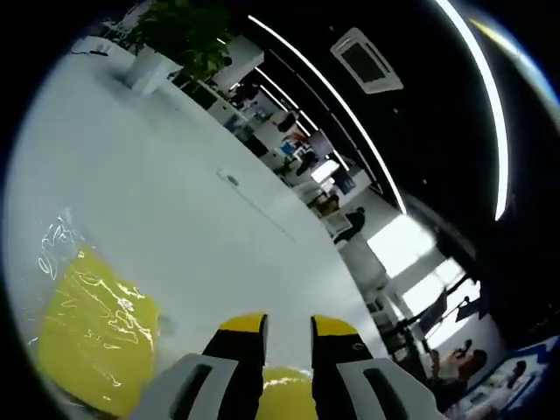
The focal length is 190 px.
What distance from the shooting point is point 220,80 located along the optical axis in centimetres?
271.3

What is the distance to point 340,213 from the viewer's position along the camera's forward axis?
2.958 m

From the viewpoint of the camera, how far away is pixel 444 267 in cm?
331.1

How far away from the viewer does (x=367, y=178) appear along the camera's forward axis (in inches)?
232.30

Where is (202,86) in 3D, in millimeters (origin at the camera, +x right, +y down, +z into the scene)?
(-1513, -2492, 2230)

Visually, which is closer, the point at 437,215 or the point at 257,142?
the point at 257,142

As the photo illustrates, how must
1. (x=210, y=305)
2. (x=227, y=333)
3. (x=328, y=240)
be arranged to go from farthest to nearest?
(x=328, y=240) → (x=210, y=305) → (x=227, y=333)

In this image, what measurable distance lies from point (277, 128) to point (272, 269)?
94.90 inches

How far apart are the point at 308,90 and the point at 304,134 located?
5.493ft

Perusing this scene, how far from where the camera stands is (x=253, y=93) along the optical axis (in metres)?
3.045

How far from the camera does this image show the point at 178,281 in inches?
6.05

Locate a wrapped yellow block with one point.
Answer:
(92, 341)

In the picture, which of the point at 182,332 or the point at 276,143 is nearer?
the point at 182,332

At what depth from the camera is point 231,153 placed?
0.594 metres

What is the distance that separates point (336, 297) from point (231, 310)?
14.40 inches

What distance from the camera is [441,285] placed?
3.147 metres

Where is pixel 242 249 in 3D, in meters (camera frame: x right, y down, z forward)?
(-0.074, 0.033, 0.288)

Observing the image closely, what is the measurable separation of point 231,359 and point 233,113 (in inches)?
122.73
